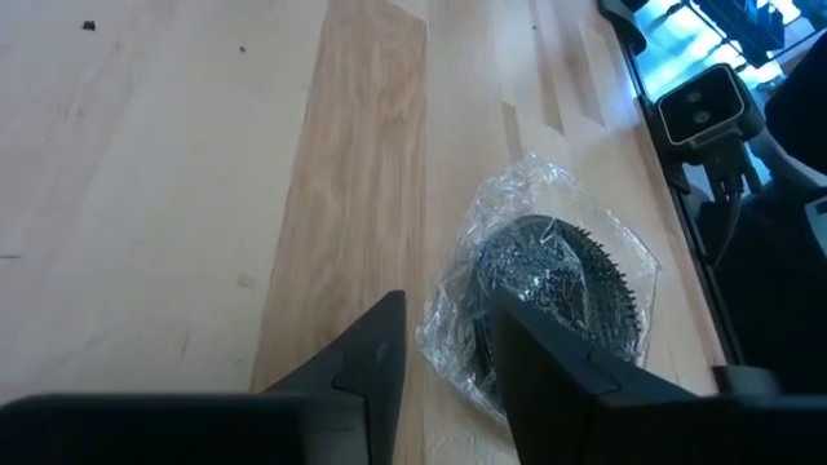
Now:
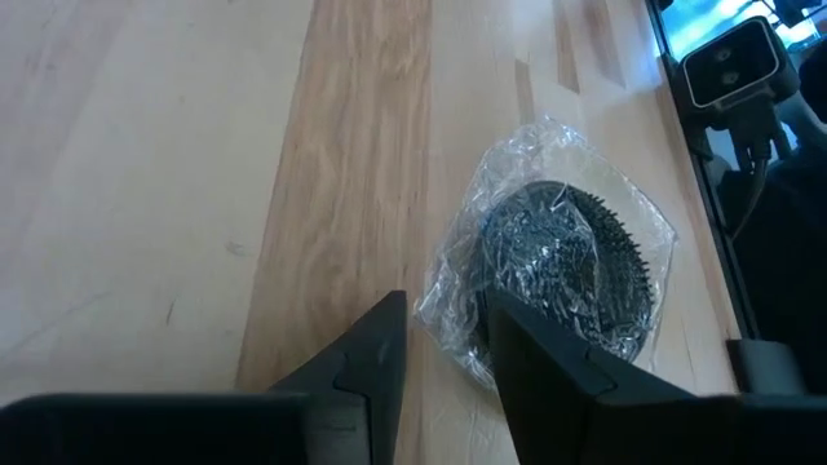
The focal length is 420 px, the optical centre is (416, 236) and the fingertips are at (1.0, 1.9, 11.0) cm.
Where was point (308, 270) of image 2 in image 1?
[314, 302]
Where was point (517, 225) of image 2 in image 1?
[510, 257]
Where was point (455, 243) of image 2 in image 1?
[452, 274]
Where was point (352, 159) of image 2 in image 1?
[354, 197]
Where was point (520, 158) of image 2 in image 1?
[510, 193]
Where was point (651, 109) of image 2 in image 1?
[631, 146]
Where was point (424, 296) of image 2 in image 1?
[424, 324]
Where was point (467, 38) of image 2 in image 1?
[457, 84]
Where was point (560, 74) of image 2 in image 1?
[544, 115]
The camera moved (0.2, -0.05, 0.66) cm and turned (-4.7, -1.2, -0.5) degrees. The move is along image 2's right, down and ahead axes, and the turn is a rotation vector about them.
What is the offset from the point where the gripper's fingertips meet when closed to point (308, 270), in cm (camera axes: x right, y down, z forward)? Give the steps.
Match in image 1: (314, 302)
Lens distortion: small
Corrected for the turn = (314, 302) rotated by (4.7, 1.2, 0.5) degrees = (324, 266)
Shift in x = 324 - 308 = 16 px
Pixels from centre = 324 - 416 = -92 px
Depth = (focal length · move right - pixels from centre · move ahead) / shift = (420 · 0.2 - (-92) · 0.66) / 16 = (84 - (-60.72)) / 16 = 144.72 / 16 = 9.0 cm
Right of the camera = (x - centre x) · depth / focal length = (308 - 416) · 9.0 / 420 = -2.3 cm
Down from the camera = (y - centre y) · depth / focal length = (270 - 236) · 9.0 / 420 = 0.7 cm
Offset = (right, down, depth) - fingertips = (-2.3, 0.7, 9.0) - (1.0, 1.9, 11.0) = (-3.3, -1.2, -2.0) cm
Between the fingers? maybe
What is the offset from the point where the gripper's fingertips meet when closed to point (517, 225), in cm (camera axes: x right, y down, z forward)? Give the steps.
Match in image 1: (510, 257)
Lens distortion: small
Corrected for the turn = (510, 257) rotated by (4.7, 1.2, 0.5) degrees = (519, 223)
Shift in x = 519 - 517 = 2 px, too small to triangulate
Depth ≈ 12.7 cm
Right of the camera = (x - centre x) · depth / focal length = (517 - 416) · 12.7 / 420 = 3.1 cm
Down from the camera = (y - centre y) · depth / focal length = (225 - 236) · 12.7 / 420 = -0.3 cm
Offset = (right, down, depth) - fingertips = (3.1, -0.3, 12.7) - (1.0, 1.9, 11.0) = (2.1, -2.2, 1.7) cm
Between the fingers? no
